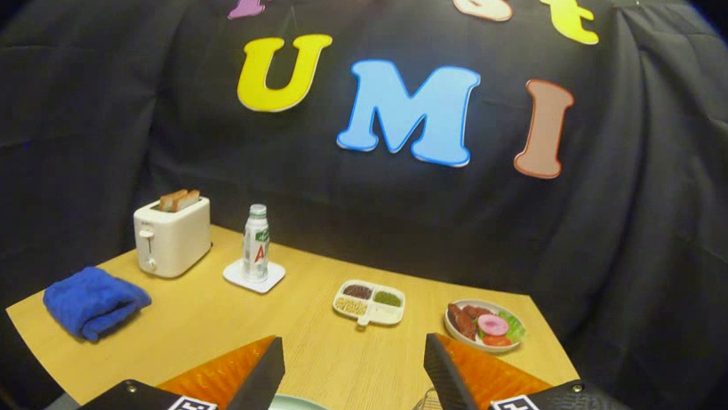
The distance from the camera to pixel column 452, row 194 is 59.3 cm.
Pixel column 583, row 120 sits 50.3 cm from the camera.
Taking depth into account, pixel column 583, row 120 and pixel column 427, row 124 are 38.1 cm apart.
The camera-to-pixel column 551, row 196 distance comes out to 55.2 cm.
